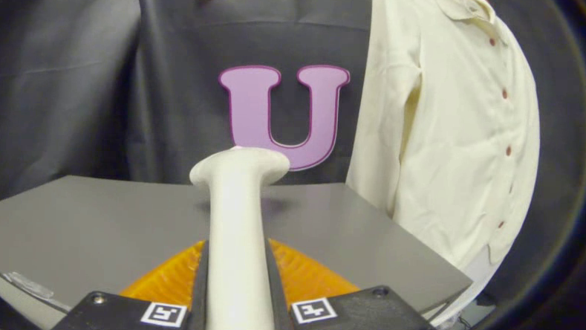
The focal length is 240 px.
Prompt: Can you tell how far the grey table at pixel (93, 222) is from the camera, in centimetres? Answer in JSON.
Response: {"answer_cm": 19.1}

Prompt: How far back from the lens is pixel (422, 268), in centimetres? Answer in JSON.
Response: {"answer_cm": 16.2}

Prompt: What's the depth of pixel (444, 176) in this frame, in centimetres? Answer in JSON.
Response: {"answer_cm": 25.5}

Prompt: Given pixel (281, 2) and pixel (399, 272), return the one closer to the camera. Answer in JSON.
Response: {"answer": "pixel (399, 272)"}

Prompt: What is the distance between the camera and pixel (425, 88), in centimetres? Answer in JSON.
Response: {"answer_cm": 23.7}

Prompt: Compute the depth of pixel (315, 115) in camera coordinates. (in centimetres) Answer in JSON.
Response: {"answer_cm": 58.0}

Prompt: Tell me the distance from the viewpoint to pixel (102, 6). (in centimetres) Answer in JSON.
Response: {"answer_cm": 30.2}

